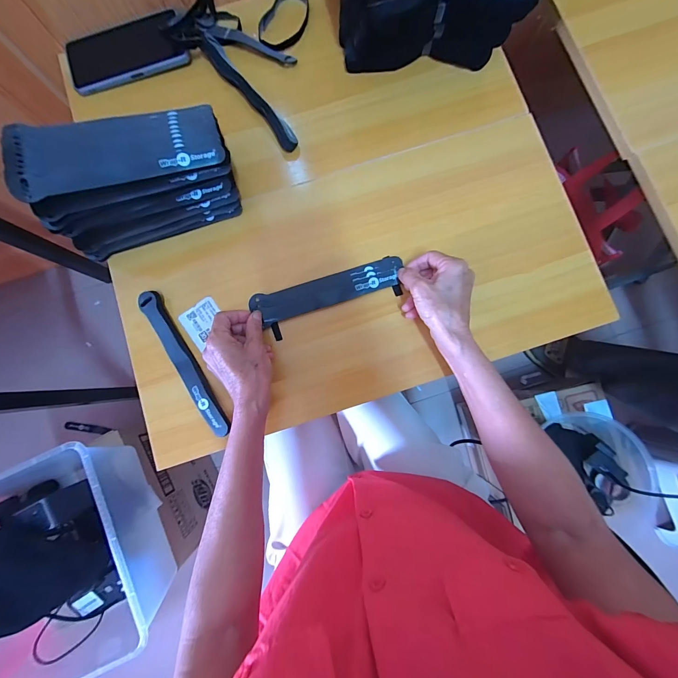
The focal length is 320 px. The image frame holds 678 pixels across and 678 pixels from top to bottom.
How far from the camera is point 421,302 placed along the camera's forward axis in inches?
13.72

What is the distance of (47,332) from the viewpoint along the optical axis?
3.391 feet

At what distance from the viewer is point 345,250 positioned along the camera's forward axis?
1.369 ft

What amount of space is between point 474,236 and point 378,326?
171 mm

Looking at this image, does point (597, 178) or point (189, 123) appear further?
point (597, 178)

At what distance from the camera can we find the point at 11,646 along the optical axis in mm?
505

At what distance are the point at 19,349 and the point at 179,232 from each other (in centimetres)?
97.8

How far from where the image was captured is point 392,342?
1.293 ft

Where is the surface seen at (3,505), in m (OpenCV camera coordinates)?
(-0.586, 0.291, 0.562)

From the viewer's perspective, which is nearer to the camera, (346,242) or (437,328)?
(437,328)

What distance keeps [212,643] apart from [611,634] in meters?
0.280

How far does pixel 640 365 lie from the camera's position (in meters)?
0.574

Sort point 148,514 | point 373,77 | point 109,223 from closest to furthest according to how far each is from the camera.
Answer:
point 109,223 < point 373,77 < point 148,514

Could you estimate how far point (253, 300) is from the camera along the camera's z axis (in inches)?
15.97

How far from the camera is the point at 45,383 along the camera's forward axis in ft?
3.469

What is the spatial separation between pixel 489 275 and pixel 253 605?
444 mm

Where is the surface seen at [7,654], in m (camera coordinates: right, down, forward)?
(-0.515, 0.490, 0.500)

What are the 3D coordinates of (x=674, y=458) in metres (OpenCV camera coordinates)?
(0.766, 0.273, 0.737)

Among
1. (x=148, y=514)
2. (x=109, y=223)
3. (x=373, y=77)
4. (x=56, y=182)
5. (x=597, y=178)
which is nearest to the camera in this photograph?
(x=56, y=182)

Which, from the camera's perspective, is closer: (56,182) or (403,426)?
(56,182)

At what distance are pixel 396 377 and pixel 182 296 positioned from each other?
0.293 meters

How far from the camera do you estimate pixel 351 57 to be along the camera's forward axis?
434 millimetres

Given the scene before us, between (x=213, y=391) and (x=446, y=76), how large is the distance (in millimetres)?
538
